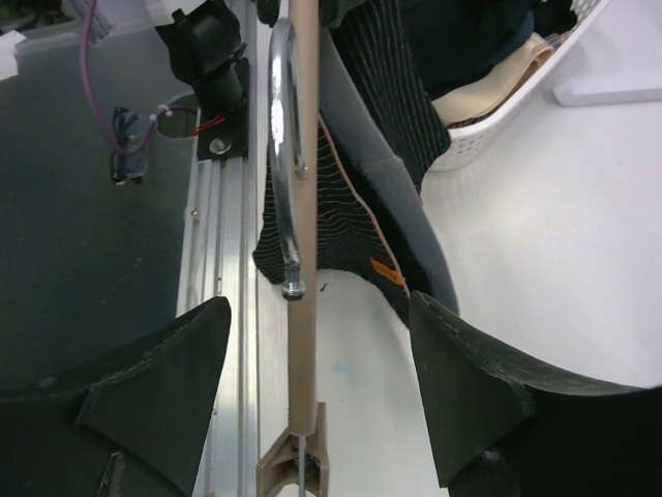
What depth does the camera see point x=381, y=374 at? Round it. Approximately 15 inches.
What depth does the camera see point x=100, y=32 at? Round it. Approximately 29 inches.
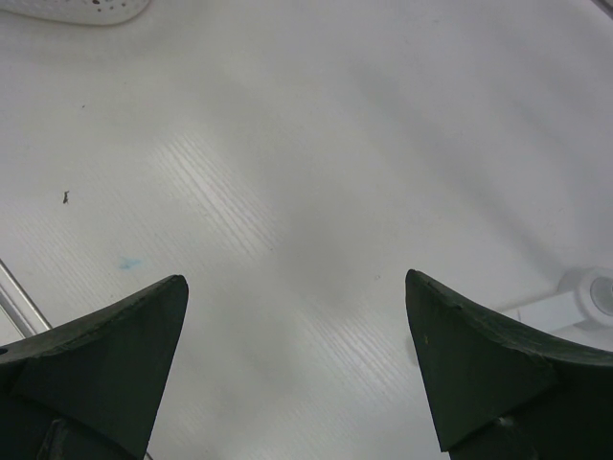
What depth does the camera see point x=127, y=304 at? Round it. Approximately 4 inches.
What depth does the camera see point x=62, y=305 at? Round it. Approximately 12 inches.
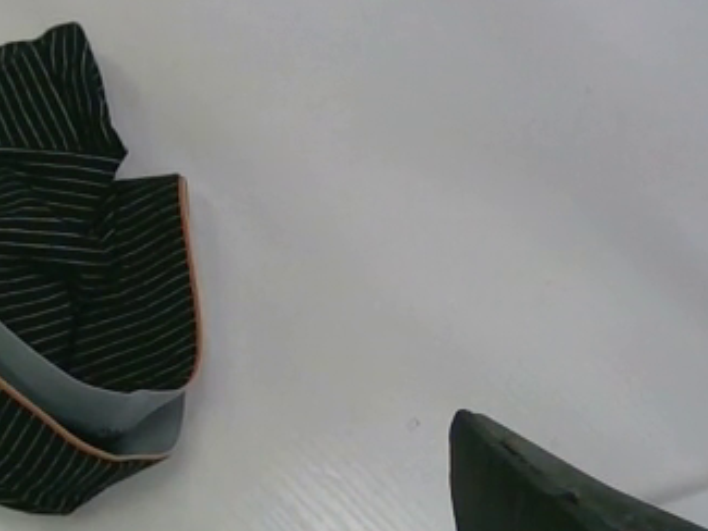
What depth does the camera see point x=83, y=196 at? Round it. Approximately 13 inches.
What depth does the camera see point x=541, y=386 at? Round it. Approximately 15 inches.
